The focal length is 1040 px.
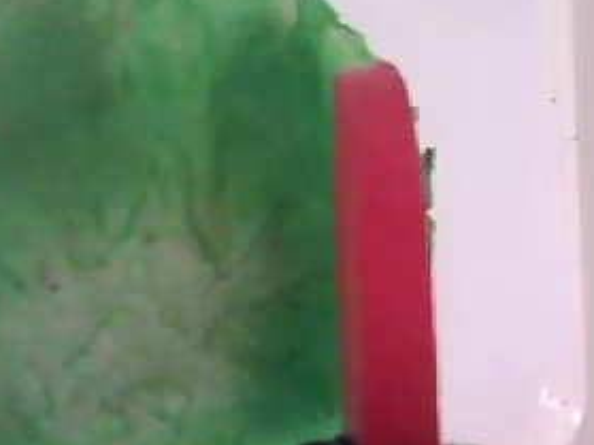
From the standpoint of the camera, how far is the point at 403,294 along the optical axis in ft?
0.35

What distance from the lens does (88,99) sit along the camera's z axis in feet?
0.56

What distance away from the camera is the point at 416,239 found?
10.8 cm

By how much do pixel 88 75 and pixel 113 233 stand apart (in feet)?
0.09

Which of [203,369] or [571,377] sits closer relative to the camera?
[203,369]

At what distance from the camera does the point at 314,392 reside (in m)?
0.20

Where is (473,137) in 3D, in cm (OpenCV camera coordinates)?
(4.0, -1.9, 23.3)

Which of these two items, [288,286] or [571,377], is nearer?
[288,286]

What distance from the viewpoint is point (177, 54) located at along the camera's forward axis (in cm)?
17.4

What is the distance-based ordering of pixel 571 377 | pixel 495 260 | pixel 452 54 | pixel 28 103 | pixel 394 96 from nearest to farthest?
pixel 394 96
pixel 28 103
pixel 452 54
pixel 495 260
pixel 571 377

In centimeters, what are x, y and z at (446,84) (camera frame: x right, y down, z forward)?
(3.2, -3.0, 22.6)

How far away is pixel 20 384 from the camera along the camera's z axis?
175 millimetres

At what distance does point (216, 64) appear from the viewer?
0.583 feet

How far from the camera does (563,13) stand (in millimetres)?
243

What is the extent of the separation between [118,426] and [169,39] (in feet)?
0.22

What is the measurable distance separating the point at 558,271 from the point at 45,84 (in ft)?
0.47

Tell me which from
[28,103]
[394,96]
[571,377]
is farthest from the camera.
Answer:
[571,377]

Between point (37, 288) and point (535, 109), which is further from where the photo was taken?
point (535, 109)

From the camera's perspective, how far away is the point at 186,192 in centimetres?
18.1

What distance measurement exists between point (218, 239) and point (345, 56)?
0.130 feet

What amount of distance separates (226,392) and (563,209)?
0.10 metres

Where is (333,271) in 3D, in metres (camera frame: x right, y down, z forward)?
(0.007, 0.009, 0.198)
